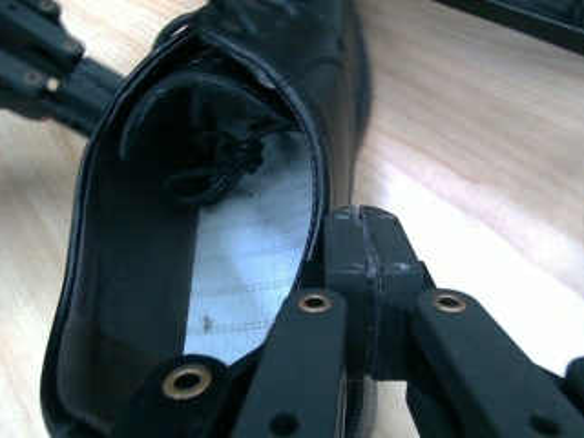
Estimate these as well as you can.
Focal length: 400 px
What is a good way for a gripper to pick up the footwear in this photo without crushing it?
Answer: Gently pinch the side rim
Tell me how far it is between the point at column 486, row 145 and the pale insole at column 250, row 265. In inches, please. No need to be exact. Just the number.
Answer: 5
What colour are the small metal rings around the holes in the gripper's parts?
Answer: Brass or gold
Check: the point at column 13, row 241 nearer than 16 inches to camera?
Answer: yes
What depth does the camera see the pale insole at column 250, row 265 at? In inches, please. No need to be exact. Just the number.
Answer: 8
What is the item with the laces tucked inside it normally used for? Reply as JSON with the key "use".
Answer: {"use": "wearing on the foot"}
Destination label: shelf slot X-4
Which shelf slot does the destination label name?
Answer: The label names shelf slot X-4.
